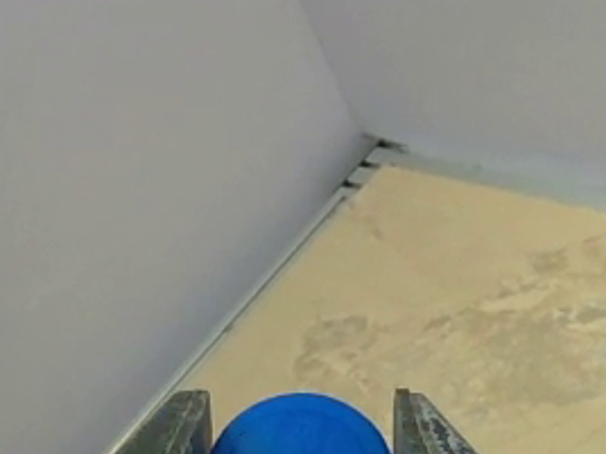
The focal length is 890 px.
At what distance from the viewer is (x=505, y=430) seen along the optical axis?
22.94 inches

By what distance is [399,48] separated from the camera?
78.8cm

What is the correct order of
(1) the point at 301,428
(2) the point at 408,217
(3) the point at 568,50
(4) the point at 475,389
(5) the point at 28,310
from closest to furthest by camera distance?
(1) the point at 301,428
(4) the point at 475,389
(3) the point at 568,50
(5) the point at 28,310
(2) the point at 408,217

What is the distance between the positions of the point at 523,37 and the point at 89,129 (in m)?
0.342

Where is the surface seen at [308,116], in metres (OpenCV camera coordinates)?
(0.006, -0.105, 0.868)

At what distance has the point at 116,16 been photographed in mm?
710

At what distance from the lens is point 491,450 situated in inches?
22.61

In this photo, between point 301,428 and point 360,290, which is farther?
point 360,290

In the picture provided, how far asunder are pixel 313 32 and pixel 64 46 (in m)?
0.255

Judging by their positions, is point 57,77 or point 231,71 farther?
point 231,71

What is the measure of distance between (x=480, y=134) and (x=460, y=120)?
22 millimetres

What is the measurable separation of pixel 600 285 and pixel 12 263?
44.3cm

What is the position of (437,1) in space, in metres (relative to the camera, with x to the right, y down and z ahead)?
(0.106, -0.177, 0.718)

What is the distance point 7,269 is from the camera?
68.9cm

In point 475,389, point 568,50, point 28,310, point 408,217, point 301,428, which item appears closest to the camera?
point 301,428

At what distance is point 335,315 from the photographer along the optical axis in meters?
0.734

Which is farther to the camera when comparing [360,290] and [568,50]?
[360,290]

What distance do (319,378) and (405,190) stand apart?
21.2 cm

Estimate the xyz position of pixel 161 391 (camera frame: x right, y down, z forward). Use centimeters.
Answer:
(-12.5, 14.7, 78.2)

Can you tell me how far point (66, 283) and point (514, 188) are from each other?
38.0cm

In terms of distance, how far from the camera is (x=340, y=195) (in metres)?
0.866

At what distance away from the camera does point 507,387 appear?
1.996 feet

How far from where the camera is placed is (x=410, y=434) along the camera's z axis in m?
0.120
